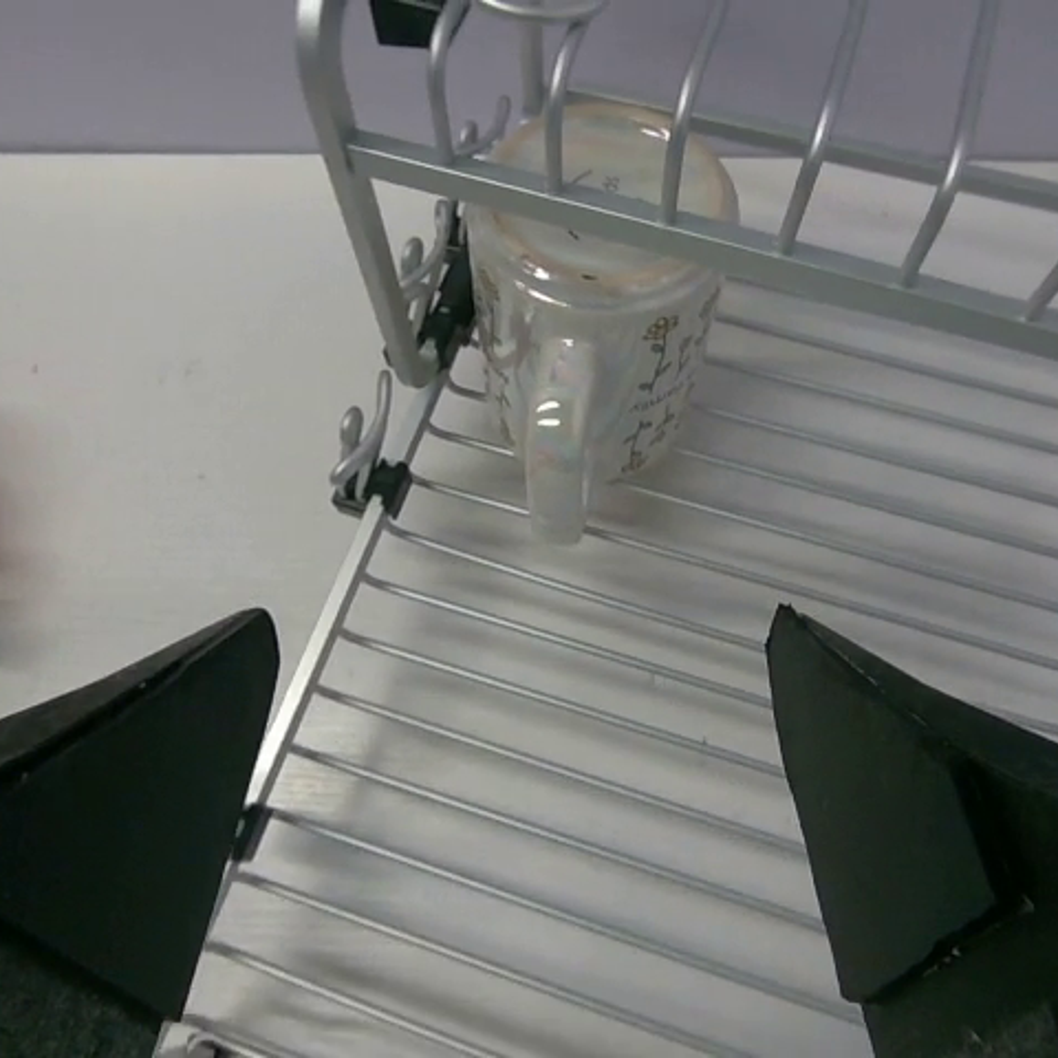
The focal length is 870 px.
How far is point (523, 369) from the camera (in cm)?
29.7
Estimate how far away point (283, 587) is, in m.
0.398
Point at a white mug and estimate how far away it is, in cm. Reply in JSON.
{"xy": [591, 325], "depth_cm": 26.6}
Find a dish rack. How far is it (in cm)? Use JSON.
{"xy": [523, 843], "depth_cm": 35.4}
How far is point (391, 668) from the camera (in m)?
0.383
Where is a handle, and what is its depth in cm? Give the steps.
Location: (567, 380)
Edge pixels: (524, 438), (588, 443)
Span in pixels = √((588 - 524)² + (443 - 438)²) = 64 px
Physical span ≈ 2.0 cm
Depth = focal length · physical span / span in pixels = 870 · 2.0 / 64 = 27.2 cm
